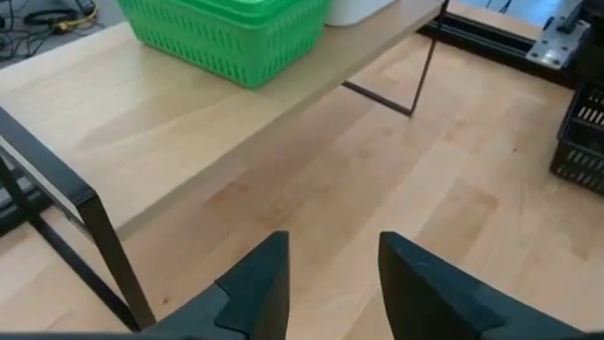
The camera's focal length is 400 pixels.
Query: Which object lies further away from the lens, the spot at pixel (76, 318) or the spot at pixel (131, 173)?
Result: the spot at pixel (76, 318)
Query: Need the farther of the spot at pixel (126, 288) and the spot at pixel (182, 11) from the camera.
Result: the spot at pixel (182, 11)
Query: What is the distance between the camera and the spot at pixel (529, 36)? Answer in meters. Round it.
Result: 0.70 m
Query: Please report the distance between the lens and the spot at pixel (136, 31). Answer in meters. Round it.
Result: 0.33 m
